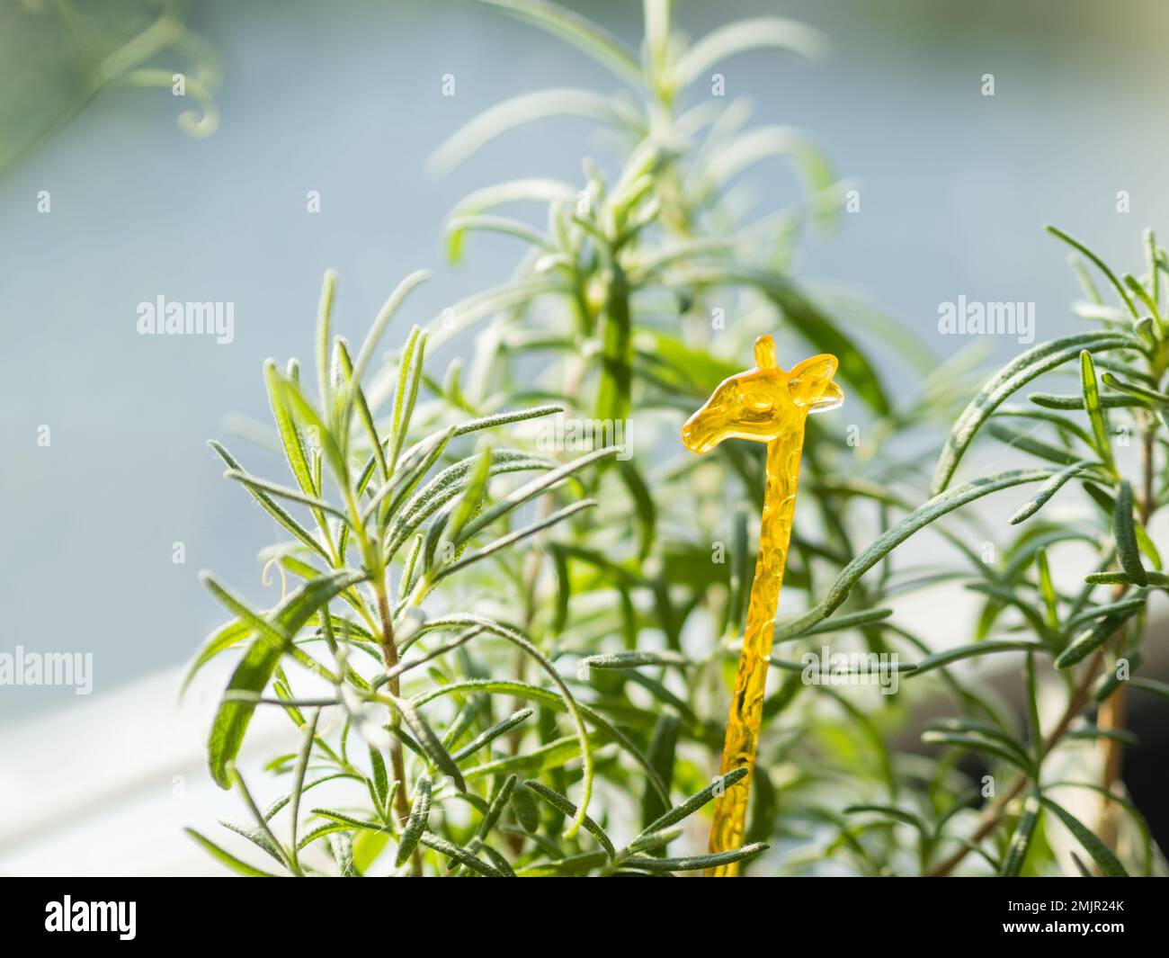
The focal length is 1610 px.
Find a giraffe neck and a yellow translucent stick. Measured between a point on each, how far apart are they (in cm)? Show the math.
Giraffe neck: at (756, 638), depth ~ 19.0 cm
Yellow translucent stick: at (780, 429), depth ~ 18.7 cm
Difference in the image plane ~ 2.5 cm
Depth difference = 19.0 - 18.7 = 0.3 cm
Distance = sqrt(difference in the image plane**2 + depth difference**2) = sqrt(2.5**2 + 0.3**2) = 2.5 cm
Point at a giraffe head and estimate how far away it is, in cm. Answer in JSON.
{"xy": [763, 400], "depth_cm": 18.6}
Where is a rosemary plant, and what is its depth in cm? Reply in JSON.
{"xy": [388, 620], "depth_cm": 17.4}
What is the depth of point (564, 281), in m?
0.239
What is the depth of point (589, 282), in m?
0.235
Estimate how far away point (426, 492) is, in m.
0.183
